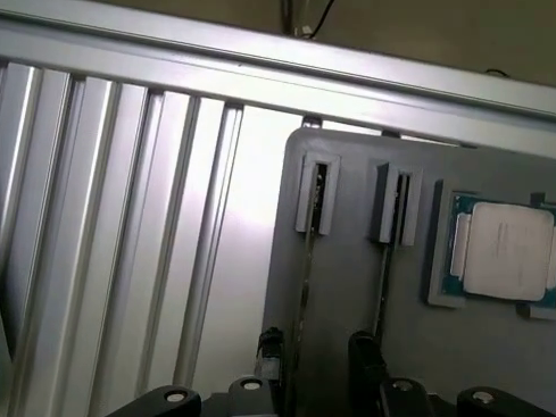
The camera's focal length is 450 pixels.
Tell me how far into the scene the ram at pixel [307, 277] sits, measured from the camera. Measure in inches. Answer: 8.3 in
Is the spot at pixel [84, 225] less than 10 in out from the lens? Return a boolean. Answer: True
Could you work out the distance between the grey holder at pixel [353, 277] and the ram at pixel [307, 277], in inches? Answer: 0.9 in
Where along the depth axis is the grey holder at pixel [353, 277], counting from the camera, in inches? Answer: 8.3 in
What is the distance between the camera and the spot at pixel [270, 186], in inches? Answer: 8.6 in
